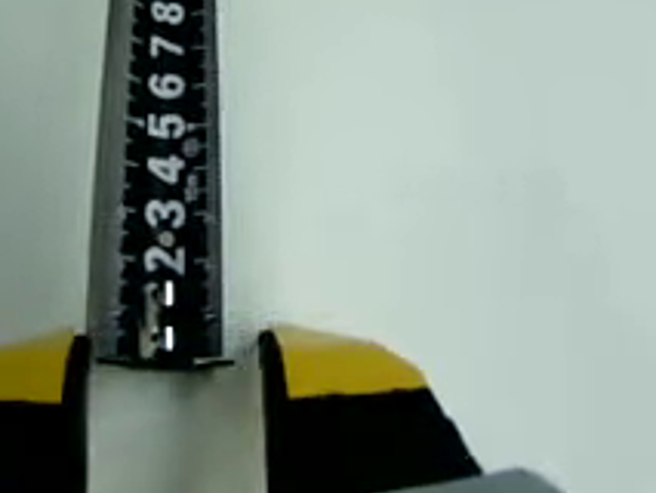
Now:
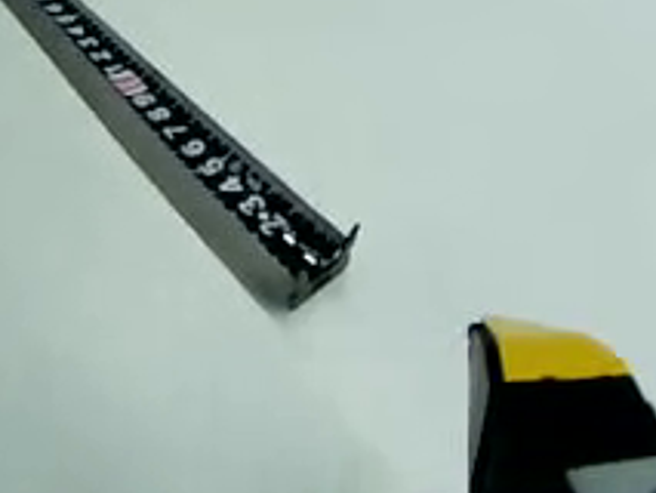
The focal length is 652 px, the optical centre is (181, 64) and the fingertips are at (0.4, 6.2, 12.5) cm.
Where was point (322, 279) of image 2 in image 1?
[168, 366]
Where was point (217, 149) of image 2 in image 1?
[192, 107]
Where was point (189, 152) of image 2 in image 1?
[156, 89]
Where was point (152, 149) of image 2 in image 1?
[119, 54]
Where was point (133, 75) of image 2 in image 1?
out of view
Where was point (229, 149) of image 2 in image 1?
[204, 118]
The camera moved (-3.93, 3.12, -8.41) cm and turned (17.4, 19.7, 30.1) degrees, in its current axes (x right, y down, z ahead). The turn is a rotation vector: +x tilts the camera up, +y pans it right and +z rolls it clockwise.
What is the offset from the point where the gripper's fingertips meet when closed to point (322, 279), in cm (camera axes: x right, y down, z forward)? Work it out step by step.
In image 1: (168, 366)
Lens distortion: noticeable, but triangulation still works here
With the camera's turn undone = (168, 366) rotated by (-17.4, -19.7, -30.1) degrees = (174, 679)
Shift in y = 679 − 279 = 400 px
Pixels from centre = 679 − 64 = 615 px
Depth = (focal length × move down − pixels from centre × move ahead) ÷ shift = (652 × 3.12 − 615 × (-8.41)) ÷ 400 = (2034.24 − (-5172.15)) ÷ 400 = 7206.39 ÷ 400 = 18.0 cm
Right of the camera ≈ 4.1 cm
Down from the camera ≈ 6.3 cm
Offset = (right, down, depth) − fingertips = (4.1, 6.3, 18.0) − (0.4, 6.2, 12.5) = (3.7, 0.1, 5.5) cm
Between the fingers? no
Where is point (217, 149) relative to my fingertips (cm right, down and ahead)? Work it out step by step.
In image 1: (192, 107)
Lens distortion: small
With the camera's turn undone = (192, 107) rotated by (-17.4, -19.7, -30.1) degrees = (41, 366)
Shift in y = 366 − 149 = 217 px
Pixels from centre = 366 − 64 = 302 px
Depth = (focal length × move down − pixels from centre × move ahead) ÷ shift = (652 × 3.12 − 302 × (-8.41)) ÷ 217 = (2034.24 − (-2539.82)) ÷ 217 = 4574.06 ÷ 217 = 21.1 cm
Right of the camera = (x − centre x) × depth ÷ focal length = (217 − 181) × 21.1 ÷ 652 = 1.2 cm
Down from the camera = (y − centre y) × depth ÷ focal length = (149 − 64) × 21.1 ÷ 652 = 2.8 cm
Offset = (right, down, depth) − fingertips = (1.2, 2.8, 21.1) − (0.4, 6.2, 12.5) = (0.8, -3.4, 8.6) cm
Between the fingers? no
